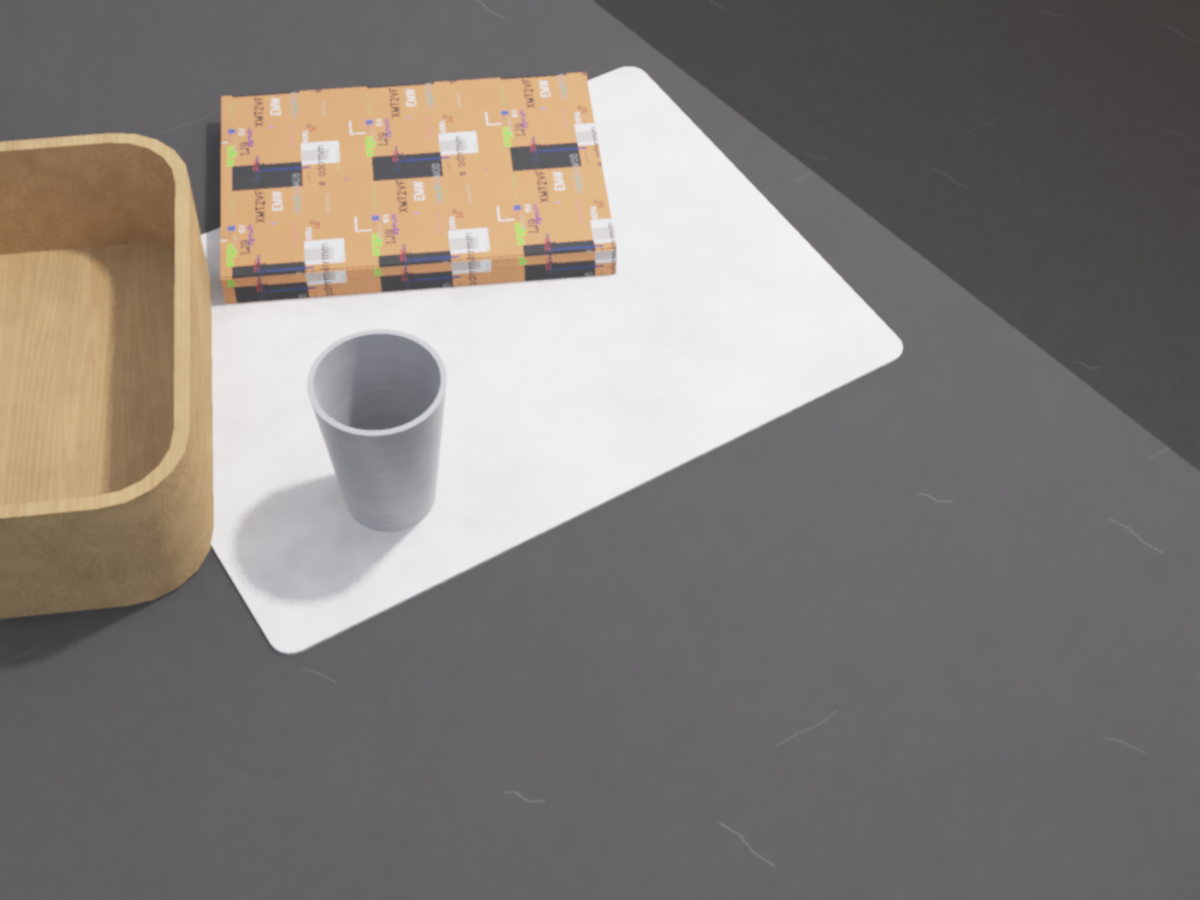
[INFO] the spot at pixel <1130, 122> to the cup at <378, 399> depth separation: 111.6 cm
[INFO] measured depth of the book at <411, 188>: 110.7 cm
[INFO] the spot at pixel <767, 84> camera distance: 211.5 cm
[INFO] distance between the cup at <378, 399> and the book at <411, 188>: 18.8 cm
